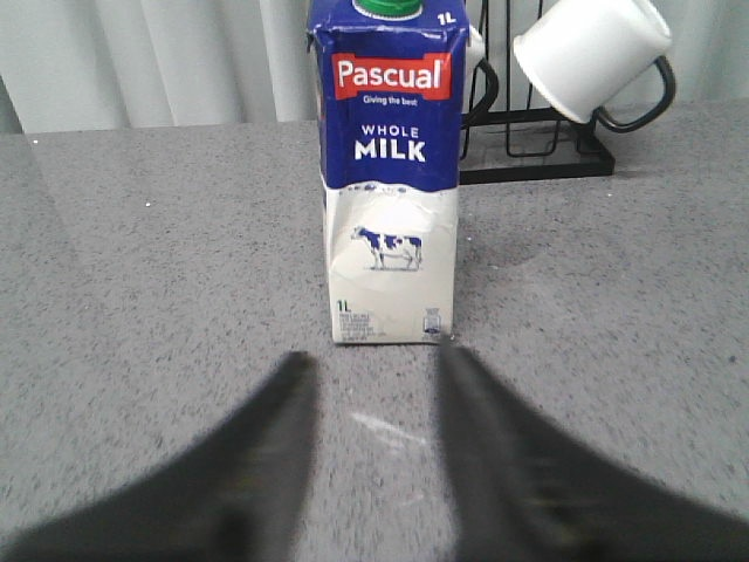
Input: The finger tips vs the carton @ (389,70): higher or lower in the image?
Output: lower
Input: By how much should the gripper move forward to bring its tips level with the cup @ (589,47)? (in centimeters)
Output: about 36.5 centimeters
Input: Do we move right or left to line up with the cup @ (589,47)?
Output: right
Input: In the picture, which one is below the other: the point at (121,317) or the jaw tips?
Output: the jaw tips
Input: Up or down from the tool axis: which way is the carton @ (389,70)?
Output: up
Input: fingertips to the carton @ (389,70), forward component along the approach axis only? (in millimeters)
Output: about 179 millimeters
